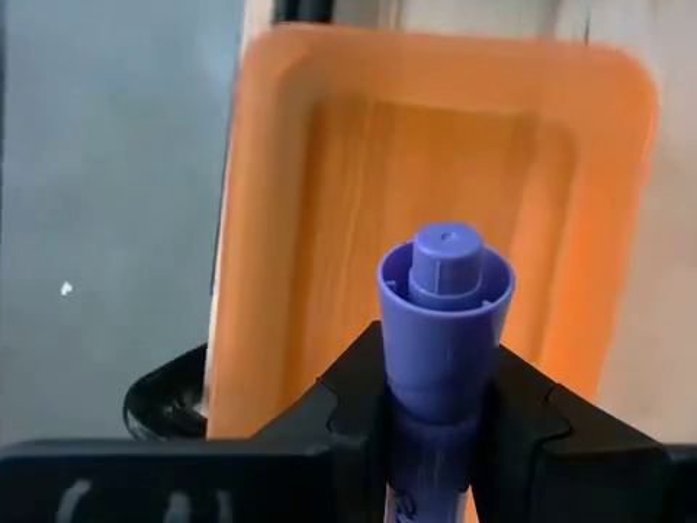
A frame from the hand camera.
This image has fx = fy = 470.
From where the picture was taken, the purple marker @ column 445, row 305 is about 6.0 centimetres away.
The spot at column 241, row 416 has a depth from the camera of 19.5 centimetres.
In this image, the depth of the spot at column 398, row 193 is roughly 21.7 centimetres.
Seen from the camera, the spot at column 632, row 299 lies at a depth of 18.8 centimetres.
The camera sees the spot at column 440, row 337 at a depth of 6.0 centimetres.
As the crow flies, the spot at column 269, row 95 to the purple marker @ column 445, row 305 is 14.1 centimetres.
